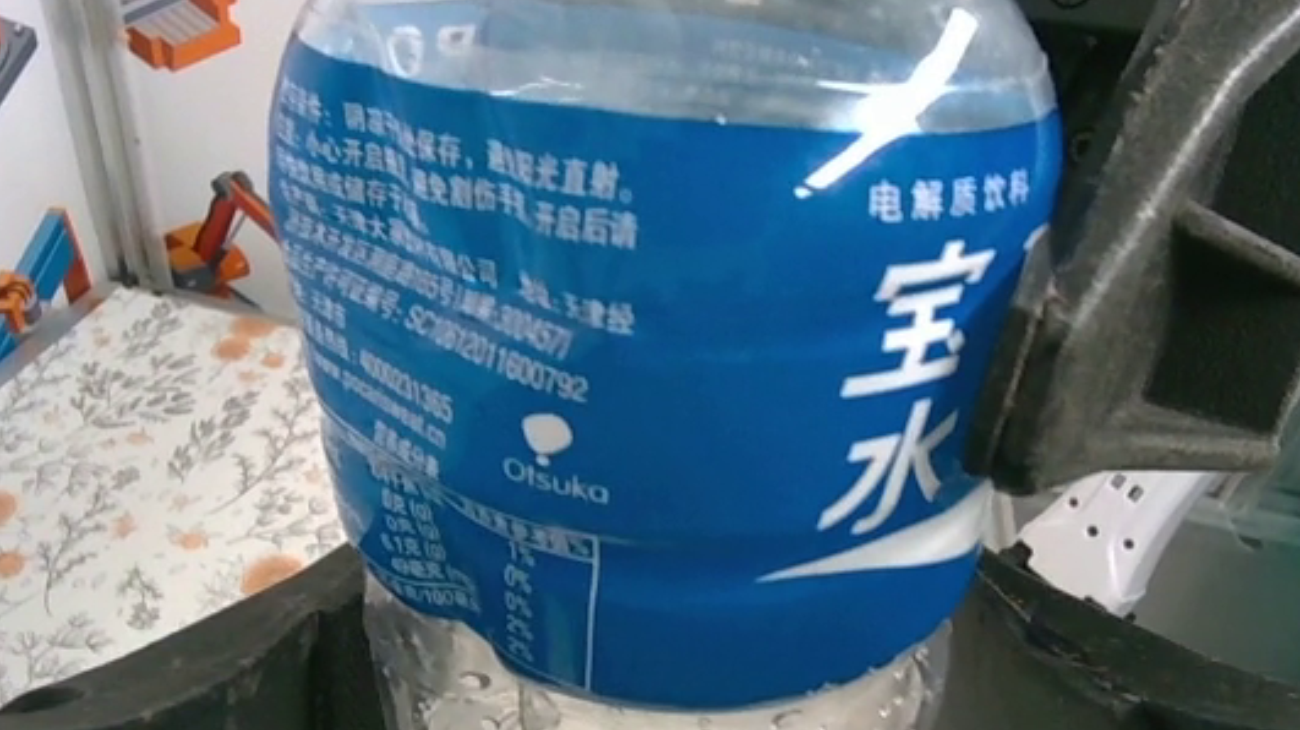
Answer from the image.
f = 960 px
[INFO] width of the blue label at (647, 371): 2.0 inches
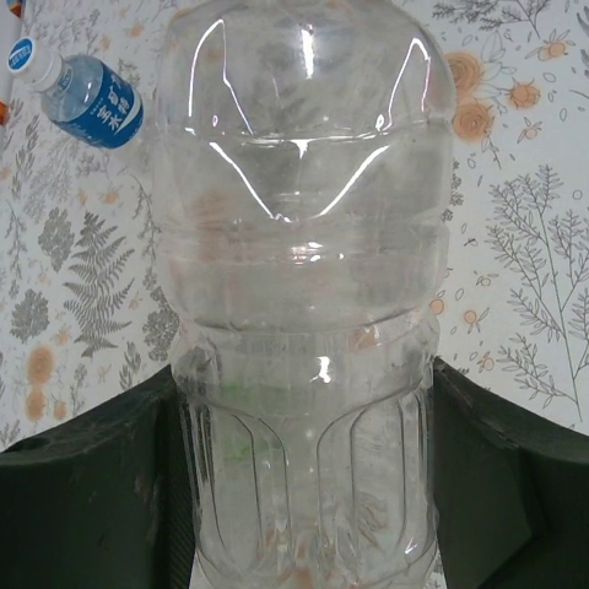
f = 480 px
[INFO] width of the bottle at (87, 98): 2.4 inches
